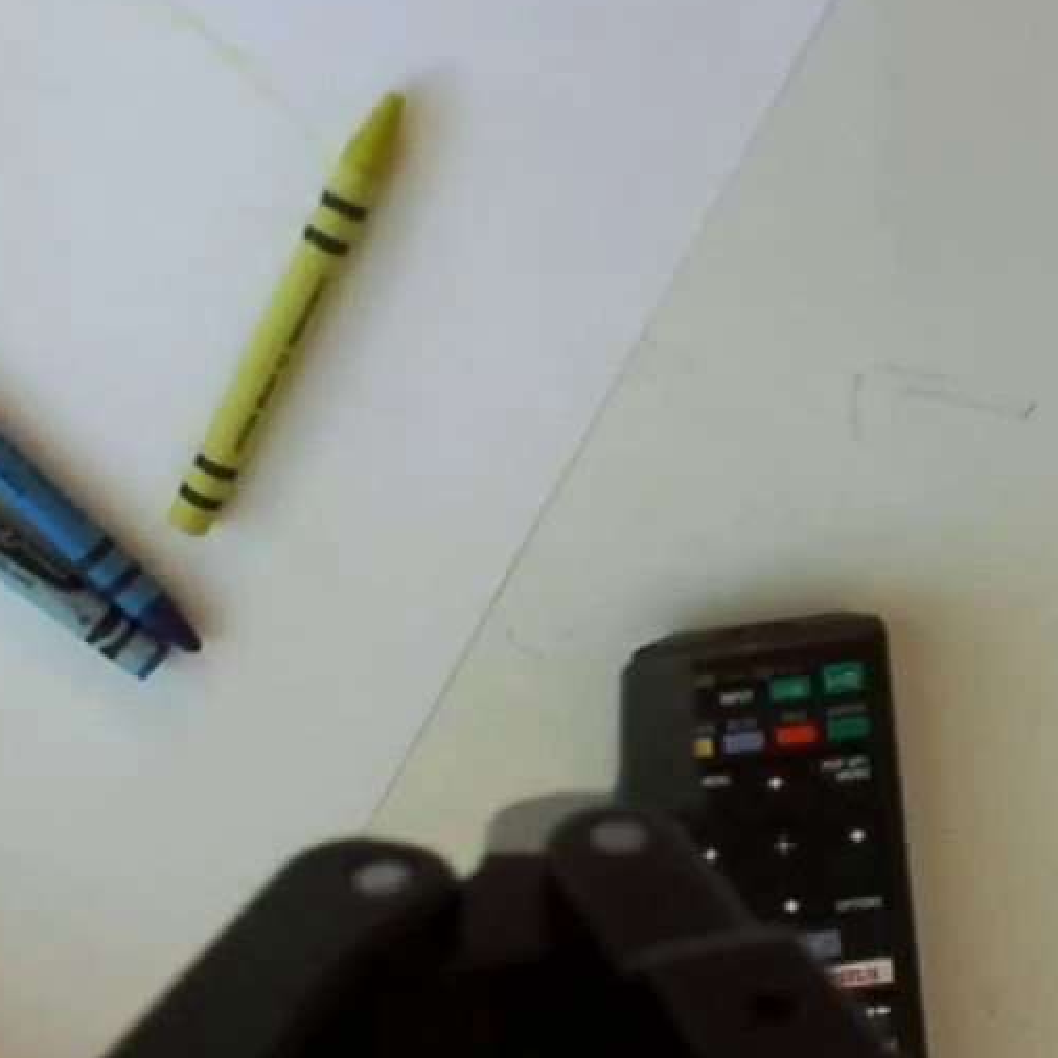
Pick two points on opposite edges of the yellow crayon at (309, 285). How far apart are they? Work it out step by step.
Real span ≈ 8.5 cm
Opposite edges: (189, 534), (402, 93)
Span in pixels = √((402 - 189)² + (534 - 93)²) = 490 px
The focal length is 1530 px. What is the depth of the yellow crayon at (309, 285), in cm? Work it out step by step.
Distance from the camera = focal length × real span / span in pixels = 1530 × 8.5 / 490 = 26.5 cm
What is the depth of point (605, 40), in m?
0.246
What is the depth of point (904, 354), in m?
0.267
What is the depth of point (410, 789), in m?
0.303
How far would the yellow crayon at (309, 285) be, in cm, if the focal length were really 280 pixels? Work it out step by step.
Distance from the camera = focal length × real span / span in pixels = 280 × 8.5 / 490 = 4.9 cm
